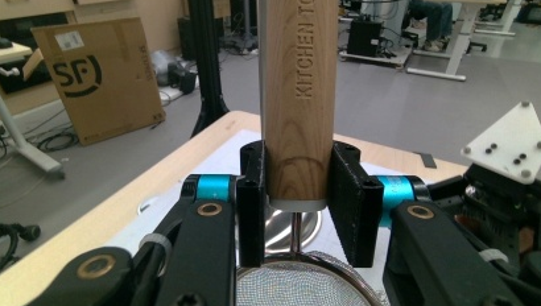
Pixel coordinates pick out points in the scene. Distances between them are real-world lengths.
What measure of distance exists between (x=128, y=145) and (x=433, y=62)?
3048 millimetres

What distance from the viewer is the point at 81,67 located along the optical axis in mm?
1523

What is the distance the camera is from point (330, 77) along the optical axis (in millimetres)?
88

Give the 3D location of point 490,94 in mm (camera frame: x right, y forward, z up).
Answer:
(1826, 2368, 488)

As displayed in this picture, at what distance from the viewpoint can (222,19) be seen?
11.251 ft

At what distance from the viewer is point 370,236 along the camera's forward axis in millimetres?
76

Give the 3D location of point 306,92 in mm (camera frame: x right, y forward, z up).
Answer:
(11, 87, 18)

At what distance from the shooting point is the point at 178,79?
7.504 feet

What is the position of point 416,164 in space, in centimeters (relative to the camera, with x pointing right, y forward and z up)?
(27.6, 54.2, -2.1)

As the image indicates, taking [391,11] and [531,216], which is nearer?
[531,216]

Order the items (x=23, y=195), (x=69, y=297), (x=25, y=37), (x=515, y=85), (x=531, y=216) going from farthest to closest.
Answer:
(x=515, y=85)
(x=25, y=37)
(x=23, y=195)
(x=531, y=216)
(x=69, y=297)

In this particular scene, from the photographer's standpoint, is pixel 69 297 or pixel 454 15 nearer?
pixel 69 297

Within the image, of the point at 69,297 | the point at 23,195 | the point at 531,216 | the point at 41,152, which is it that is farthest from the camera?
the point at 41,152

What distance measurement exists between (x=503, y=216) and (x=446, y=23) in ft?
13.216

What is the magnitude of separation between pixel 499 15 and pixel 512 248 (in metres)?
5.508

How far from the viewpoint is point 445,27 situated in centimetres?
343.3

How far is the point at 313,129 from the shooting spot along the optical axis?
90 mm

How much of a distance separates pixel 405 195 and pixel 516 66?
154.81 inches

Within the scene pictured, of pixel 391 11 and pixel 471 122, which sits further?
pixel 391 11

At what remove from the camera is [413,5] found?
344.2 cm

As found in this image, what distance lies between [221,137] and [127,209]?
23.7cm

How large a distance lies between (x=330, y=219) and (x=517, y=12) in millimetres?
5387

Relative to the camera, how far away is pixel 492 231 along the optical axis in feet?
0.854
